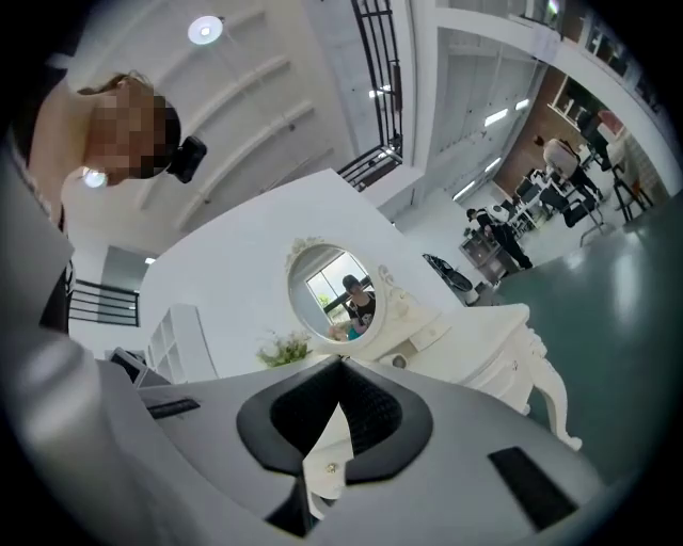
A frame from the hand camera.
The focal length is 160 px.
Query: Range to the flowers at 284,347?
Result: Somewhere near 460 millimetres.
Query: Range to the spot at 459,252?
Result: Somewhere near 3100 millimetres.
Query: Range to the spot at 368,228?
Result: Somewhere near 879 millimetres.
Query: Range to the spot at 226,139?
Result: Somewhere near 2619 millimetres.
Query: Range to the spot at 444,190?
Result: Somewhere near 3628 millimetres.
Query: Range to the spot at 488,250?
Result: Somewhere near 2876 millimetres.
